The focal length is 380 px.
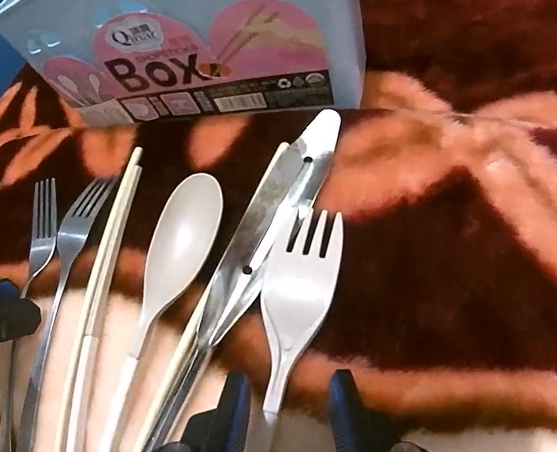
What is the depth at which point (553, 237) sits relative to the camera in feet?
0.40

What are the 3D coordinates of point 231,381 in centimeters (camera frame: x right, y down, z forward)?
(-1.4, 4.6, 10.6)

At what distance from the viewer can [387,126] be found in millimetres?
165

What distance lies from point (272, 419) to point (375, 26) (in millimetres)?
220

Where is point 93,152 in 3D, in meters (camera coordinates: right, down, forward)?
(-0.113, -0.049, 0.212)

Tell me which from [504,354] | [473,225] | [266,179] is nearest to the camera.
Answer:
[504,354]

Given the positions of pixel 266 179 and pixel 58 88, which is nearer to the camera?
pixel 266 179

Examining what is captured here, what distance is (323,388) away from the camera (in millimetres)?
119

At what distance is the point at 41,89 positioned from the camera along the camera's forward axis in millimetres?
293

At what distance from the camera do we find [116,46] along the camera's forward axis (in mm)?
159

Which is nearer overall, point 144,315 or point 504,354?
point 504,354

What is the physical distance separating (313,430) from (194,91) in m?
0.17

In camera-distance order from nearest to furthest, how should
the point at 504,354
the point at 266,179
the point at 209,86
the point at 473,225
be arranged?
1. the point at 504,354
2. the point at 473,225
3. the point at 266,179
4. the point at 209,86

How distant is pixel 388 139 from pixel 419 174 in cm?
2.3

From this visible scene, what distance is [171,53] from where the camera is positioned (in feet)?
0.53

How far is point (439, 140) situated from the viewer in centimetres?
15.5

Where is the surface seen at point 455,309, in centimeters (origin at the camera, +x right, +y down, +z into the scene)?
(6.2, 2.7, 12.0)

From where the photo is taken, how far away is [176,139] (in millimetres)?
196

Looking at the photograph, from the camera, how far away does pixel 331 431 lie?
111 mm

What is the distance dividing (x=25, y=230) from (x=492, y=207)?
0.25m

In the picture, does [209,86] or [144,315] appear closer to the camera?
[144,315]

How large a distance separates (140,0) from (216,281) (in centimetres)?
12.4

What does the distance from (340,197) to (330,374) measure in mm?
70
